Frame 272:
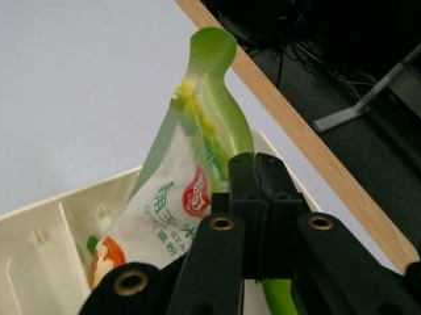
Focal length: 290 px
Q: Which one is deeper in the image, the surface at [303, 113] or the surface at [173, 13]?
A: the surface at [303, 113]
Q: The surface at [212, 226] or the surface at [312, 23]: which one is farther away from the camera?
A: the surface at [312, 23]
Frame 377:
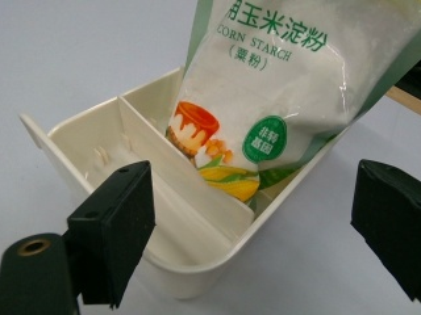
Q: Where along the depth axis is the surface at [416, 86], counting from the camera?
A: approximately 1.664 m
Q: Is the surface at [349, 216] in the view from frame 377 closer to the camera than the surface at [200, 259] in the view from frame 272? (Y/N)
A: N
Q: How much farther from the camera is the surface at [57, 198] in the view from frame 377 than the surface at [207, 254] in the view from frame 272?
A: 0.153 m
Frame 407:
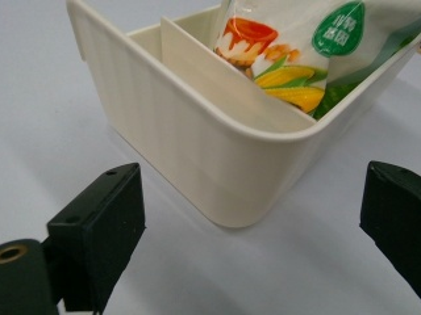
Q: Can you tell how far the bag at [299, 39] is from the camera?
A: approximately 0.132 m
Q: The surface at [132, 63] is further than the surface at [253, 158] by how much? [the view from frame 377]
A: approximately 0.183 m
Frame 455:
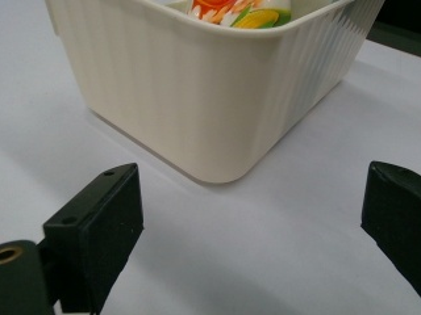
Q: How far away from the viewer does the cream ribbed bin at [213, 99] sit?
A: approximately 0.114 m
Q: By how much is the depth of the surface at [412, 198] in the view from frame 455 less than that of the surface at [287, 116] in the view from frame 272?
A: 0.385 m
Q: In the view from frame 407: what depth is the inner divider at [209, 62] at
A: approximately 0.169 m
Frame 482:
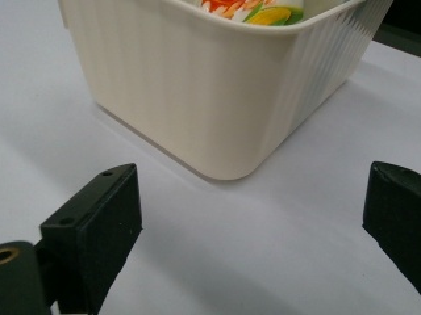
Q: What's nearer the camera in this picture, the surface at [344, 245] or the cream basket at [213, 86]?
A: the cream basket at [213, 86]
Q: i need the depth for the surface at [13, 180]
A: approximately 0.153 m
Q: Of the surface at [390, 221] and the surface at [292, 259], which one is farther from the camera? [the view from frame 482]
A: the surface at [292, 259]
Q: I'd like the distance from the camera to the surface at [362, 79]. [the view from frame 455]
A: approximately 0.290 m
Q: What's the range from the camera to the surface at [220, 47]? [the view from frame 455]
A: approximately 0.096 m
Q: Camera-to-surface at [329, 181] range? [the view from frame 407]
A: approximately 0.200 m
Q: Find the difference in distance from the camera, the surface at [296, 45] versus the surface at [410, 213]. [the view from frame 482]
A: approximately 0.032 m
